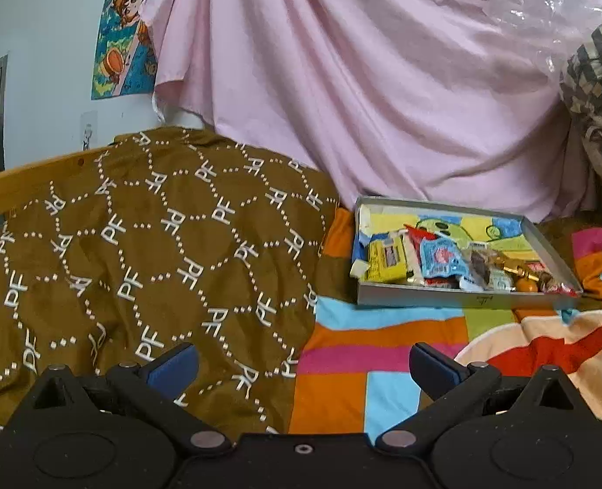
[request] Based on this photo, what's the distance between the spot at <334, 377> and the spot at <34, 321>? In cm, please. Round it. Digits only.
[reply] 29
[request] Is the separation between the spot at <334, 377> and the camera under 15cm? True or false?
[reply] false
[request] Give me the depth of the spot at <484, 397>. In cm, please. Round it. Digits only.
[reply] 7
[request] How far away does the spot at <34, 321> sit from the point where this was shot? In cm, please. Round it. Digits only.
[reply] 19
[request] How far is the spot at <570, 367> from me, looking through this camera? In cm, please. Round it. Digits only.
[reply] 29
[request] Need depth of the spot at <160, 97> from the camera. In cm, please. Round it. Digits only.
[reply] 58
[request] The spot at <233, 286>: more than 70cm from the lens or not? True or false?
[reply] false
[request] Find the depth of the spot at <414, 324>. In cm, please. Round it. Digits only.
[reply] 37
